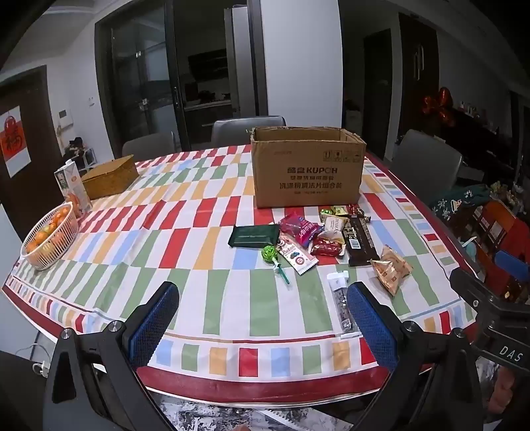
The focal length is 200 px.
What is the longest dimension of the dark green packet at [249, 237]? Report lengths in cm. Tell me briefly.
8.8 centimetres, roughly.
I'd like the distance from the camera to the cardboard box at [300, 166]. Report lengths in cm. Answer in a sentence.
I'd say 38.1 centimetres.
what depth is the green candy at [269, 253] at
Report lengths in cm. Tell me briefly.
Roughly 31.7 centimetres.
